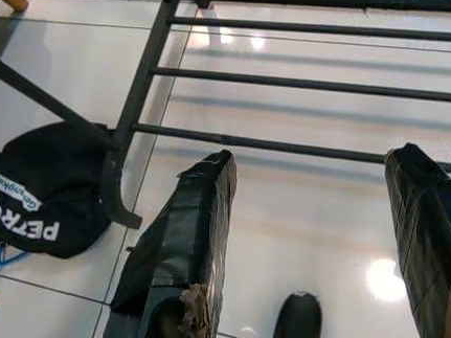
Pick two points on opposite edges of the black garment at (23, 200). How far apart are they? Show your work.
Actual span ≈ 21.2 cm
Edge pixels: (22, 134), (24, 251)
Apparent span = sqrt((24 - 22)^2 + (251 - 134)^2) = 117 px
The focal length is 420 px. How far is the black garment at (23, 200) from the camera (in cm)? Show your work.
Distance from the camera = focal length * actual span / apparent span = 420 * 21.2 / 117 = 76.1 cm
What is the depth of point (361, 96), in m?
0.722
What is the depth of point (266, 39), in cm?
80.5
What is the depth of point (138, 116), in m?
0.670
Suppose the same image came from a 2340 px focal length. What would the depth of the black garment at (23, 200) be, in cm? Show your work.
Distance from the camera = focal length * actual span / apparent span = 2340 * 21.2 / 117 = 424.0 cm
